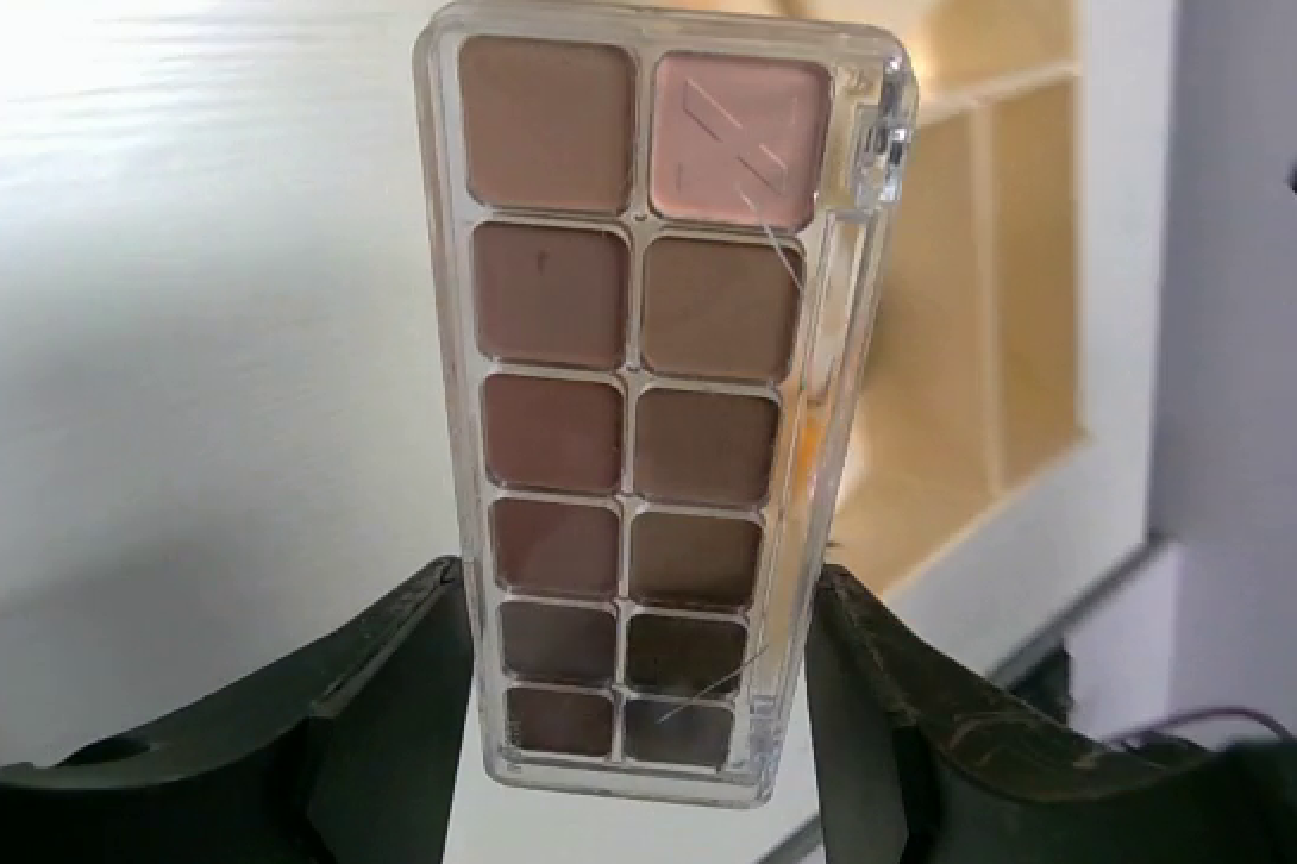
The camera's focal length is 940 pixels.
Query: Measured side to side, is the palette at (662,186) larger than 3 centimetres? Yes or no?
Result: yes
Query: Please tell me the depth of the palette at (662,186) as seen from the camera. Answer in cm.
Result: roughly 10.2 centimetres
